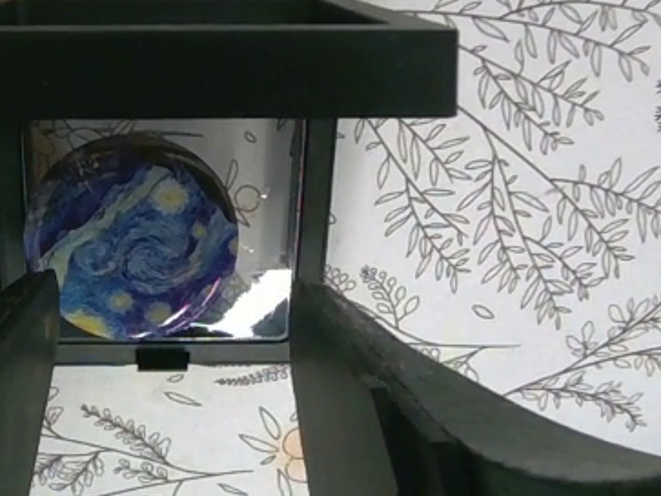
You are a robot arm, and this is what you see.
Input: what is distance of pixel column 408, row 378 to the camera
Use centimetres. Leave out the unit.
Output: 10
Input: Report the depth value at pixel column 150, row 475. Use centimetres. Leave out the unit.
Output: 20
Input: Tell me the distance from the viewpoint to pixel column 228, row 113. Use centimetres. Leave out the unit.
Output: 9
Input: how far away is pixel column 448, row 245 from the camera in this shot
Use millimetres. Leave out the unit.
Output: 186
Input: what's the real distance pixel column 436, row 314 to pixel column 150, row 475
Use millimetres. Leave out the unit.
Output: 81
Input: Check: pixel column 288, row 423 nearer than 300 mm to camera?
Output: yes
